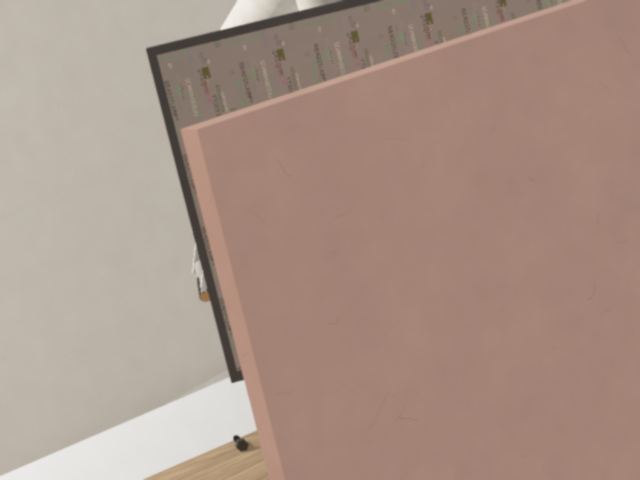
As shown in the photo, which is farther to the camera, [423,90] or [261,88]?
[261,88]

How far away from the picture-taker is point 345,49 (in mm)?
1586

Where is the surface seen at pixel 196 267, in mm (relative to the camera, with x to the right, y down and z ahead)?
(-166, 37, 2145)

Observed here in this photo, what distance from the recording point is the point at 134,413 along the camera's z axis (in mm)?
4520

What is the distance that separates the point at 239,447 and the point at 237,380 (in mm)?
101

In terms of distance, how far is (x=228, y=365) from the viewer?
1642 mm

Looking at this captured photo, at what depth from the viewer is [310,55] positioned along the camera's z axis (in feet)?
5.195

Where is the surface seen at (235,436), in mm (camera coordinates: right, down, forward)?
(-92, 213, 1735)

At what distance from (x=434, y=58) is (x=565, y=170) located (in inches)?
5.49

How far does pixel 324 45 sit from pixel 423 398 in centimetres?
60.2

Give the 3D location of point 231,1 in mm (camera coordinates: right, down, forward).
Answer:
(-266, -717, 4812)

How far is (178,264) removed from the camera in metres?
4.647

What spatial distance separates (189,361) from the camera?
4.674 m

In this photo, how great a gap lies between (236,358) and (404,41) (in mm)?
364

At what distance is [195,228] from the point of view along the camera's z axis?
5.277 ft

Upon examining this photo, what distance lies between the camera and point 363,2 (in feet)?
5.179

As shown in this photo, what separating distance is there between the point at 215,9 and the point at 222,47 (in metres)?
3.236

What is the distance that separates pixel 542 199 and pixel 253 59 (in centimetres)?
53.8

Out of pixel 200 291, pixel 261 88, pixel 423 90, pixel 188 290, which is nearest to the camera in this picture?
pixel 423 90

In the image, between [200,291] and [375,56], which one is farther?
[200,291]

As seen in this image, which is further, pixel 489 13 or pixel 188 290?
pixel 188 290

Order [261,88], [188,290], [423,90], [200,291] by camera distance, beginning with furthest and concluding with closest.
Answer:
1. [188,290]
2. [200,291]
3. [261,88]
4. [423,90]

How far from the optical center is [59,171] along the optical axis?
4.336m
